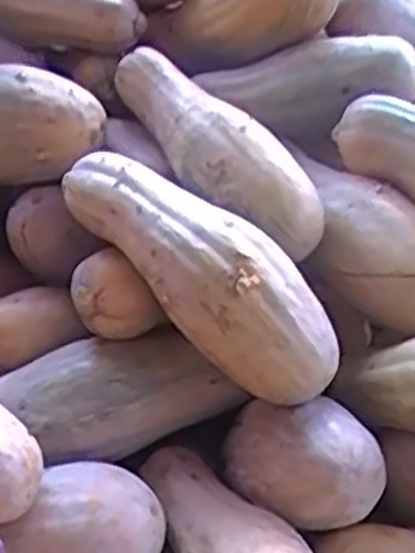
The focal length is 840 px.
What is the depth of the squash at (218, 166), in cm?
101.4
